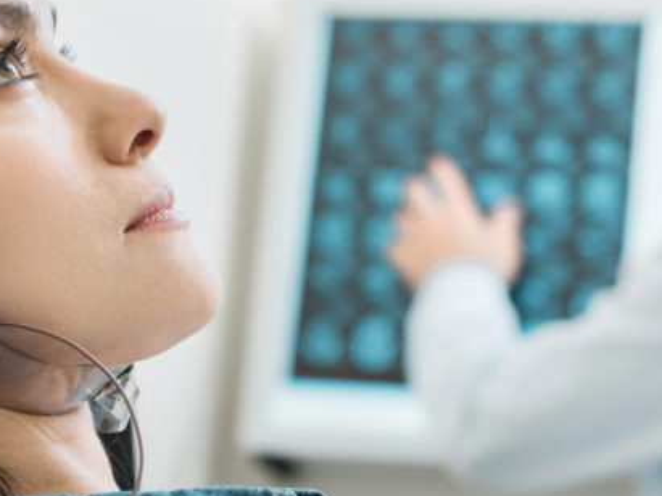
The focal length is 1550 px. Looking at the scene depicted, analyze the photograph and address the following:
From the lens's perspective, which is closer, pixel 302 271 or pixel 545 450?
pixel 545 450

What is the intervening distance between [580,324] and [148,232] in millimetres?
879

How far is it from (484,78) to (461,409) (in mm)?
527

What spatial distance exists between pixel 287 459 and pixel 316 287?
22cm

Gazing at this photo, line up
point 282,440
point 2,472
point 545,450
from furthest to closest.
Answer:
1. point 282,440
2. point 545,450
3. point 2,472

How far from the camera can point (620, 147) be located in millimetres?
1926

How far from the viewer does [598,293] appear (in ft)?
6.14

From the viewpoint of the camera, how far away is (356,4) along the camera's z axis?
2025 millimetres

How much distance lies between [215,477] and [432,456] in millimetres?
298

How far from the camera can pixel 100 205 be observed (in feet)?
2.51

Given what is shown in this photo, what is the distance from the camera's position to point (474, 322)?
1.69 metres

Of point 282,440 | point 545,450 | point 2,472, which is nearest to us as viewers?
point 2,472

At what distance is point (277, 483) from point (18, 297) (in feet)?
4.21

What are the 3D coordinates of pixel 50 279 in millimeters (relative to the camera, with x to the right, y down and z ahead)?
(-134, 15, 742)

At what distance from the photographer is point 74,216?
755 millimetres

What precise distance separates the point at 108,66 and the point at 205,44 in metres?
0.64

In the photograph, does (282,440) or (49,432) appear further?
(282,440)

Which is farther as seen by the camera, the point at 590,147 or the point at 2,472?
the point at 590,147

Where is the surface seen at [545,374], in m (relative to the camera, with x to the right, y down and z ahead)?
(0.22, 0.13, 1.57)

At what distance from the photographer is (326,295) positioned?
1.96m

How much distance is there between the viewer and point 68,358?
2.46 feet

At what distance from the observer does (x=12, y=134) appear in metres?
0.76

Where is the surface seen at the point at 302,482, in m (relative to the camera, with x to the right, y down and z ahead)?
(-0.04, 0.30, 1.99)
